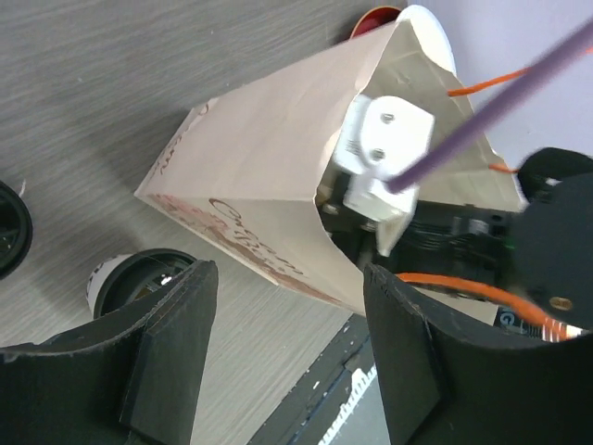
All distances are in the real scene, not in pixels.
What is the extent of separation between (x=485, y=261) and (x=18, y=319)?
1.161 feet

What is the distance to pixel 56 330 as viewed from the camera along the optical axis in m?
0.317

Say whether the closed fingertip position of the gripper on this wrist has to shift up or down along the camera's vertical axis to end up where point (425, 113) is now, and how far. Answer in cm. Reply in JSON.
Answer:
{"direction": "up", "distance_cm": 6.9}

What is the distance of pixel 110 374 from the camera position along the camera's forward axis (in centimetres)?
6.4

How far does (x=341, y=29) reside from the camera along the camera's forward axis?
544 mm

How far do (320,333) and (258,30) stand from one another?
415mm

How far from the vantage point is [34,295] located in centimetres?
30.6

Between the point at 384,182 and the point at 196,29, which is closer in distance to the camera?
the point at 384,182

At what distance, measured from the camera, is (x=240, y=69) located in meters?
0.432

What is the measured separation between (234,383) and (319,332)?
14.5 centimetres

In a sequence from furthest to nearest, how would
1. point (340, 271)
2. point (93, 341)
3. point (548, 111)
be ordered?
point (548, 111), point (340, 271), point (93, 341)

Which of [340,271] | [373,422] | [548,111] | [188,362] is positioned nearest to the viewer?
[188,362]

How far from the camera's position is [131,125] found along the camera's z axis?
0.354 m

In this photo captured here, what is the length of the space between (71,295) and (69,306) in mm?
10

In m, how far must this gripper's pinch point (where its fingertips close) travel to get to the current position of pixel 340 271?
0.057

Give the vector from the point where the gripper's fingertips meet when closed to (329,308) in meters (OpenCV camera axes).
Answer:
(0.051, 0.106, 0.390)

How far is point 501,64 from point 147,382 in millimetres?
776

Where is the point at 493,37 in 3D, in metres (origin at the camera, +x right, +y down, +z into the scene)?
(0.348, -0.332, 0.639)

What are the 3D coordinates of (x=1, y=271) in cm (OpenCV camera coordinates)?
(-21.6, 3.4, 26.2)

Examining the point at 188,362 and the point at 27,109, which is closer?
the point at 188,362

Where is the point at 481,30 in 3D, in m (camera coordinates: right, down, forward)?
(0.329, -0.347, 0.643)

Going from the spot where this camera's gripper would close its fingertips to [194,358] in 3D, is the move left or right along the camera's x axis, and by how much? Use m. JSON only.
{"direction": "left", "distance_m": 0.030}

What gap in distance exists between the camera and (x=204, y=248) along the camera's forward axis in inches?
16.02

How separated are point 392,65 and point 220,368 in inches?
14.54

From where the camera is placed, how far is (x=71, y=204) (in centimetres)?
32.2

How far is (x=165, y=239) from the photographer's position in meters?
0.378

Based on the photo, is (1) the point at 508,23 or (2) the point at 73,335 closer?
(2) the point at 73,335
